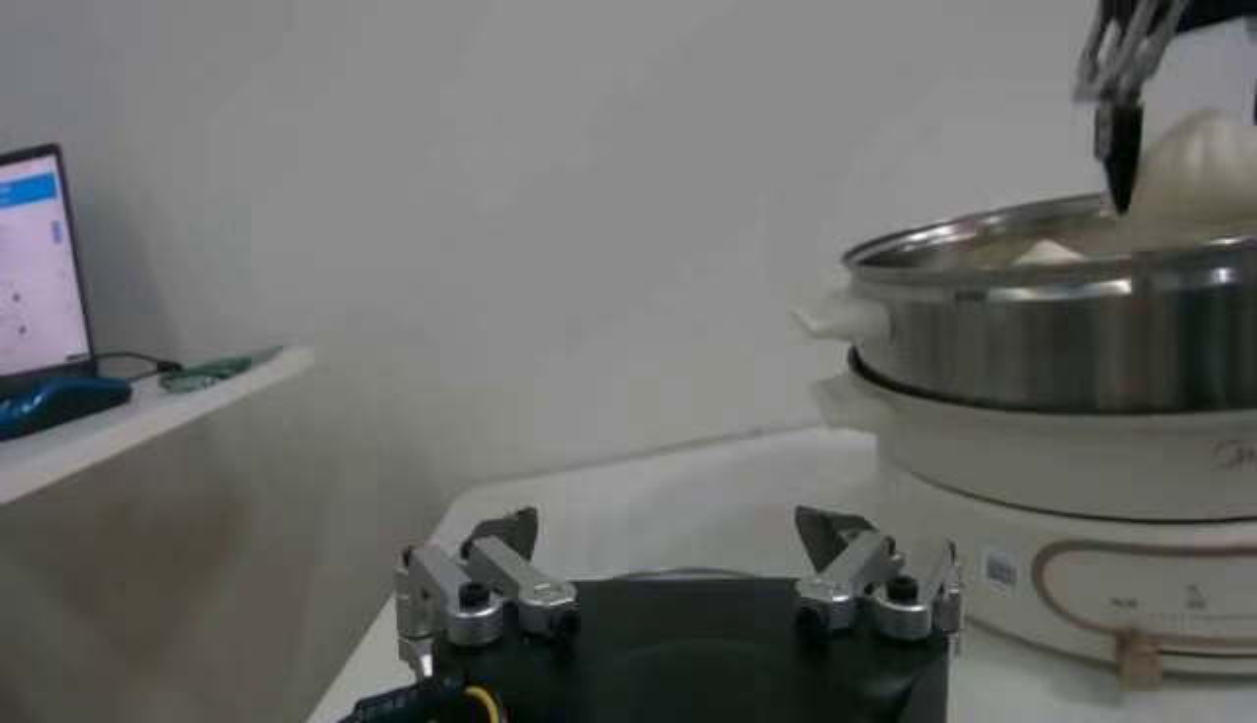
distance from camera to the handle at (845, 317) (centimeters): 38.5
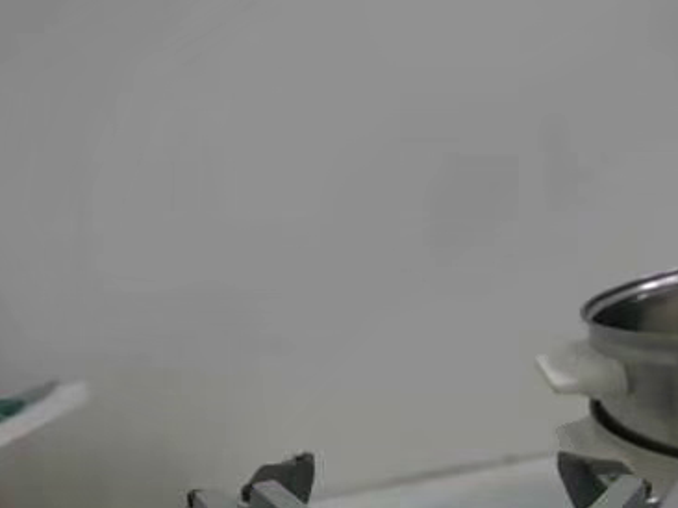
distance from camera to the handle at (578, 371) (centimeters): 39.0
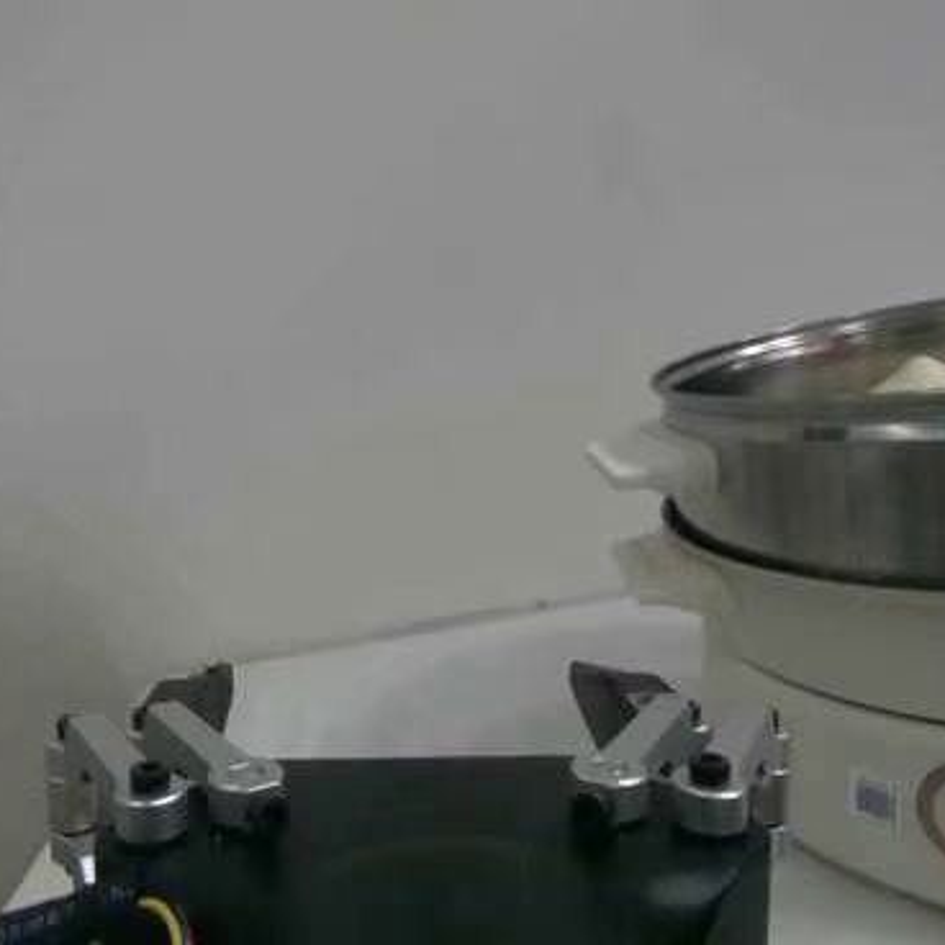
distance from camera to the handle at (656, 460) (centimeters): 38.2
